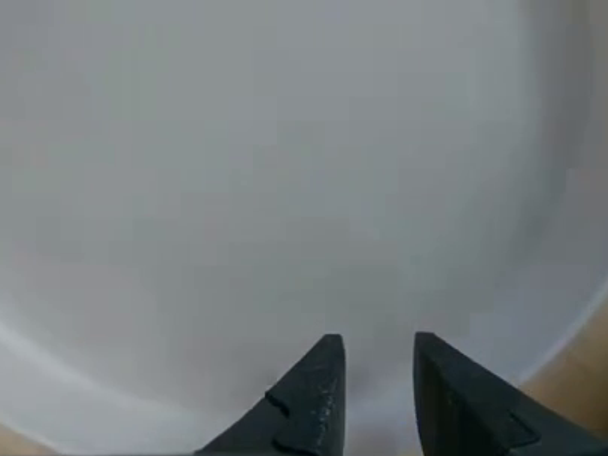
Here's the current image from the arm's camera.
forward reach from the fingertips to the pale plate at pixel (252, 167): 32 mm
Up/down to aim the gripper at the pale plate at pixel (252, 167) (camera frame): up
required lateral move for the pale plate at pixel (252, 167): left
